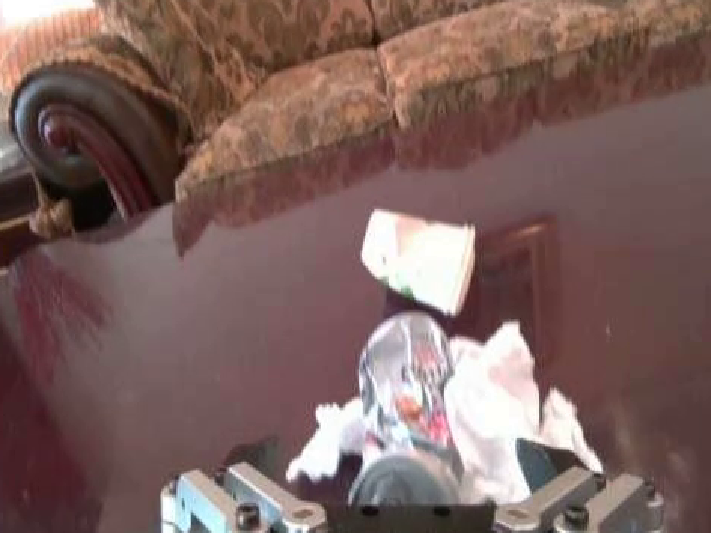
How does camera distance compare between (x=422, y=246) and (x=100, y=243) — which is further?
(x=100, y=243)

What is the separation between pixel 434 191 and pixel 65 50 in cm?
97.8

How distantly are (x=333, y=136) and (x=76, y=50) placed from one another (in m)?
0.596

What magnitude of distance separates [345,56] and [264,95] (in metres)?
0.294

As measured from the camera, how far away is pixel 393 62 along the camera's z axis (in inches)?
49.48

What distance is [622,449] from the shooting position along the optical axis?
0.813 ft

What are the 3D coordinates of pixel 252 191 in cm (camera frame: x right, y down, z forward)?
(-14.3, -7.7, 69.0)

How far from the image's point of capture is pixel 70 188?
1.187 meters

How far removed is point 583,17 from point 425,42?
378 mm

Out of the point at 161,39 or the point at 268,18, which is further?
the point at 268,18

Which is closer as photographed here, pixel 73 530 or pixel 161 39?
pixel 73 530

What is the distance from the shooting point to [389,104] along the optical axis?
3.692ft

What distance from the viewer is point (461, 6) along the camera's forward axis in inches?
60.27

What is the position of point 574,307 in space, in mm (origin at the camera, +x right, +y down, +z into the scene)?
(157, 22, 344)

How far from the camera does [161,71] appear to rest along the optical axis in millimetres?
1187

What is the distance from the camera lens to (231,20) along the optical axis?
155.2cm

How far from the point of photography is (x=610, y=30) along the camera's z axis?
104.0 centimetres
